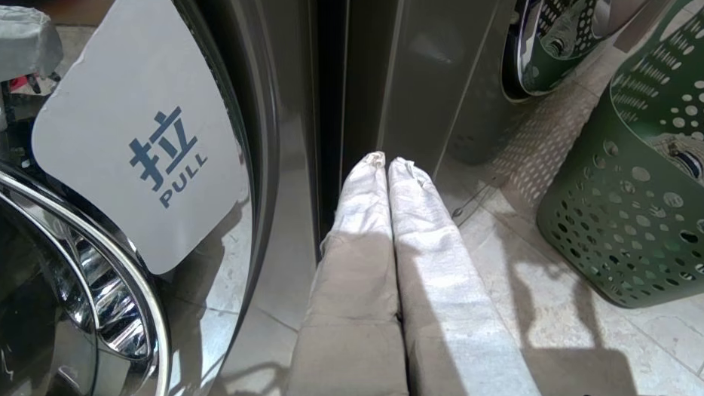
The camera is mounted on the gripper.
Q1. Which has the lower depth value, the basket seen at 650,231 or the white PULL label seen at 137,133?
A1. The white PULL label is the nearer one.

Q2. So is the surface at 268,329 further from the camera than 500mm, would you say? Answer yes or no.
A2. no

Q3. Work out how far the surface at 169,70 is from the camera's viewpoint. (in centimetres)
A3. 14cm or so.

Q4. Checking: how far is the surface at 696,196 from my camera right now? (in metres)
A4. Close to 0.49m.

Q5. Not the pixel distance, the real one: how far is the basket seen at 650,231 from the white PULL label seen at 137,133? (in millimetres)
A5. Roughly 593mm in a straight line.

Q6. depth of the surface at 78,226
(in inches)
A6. About 6in from the camera.

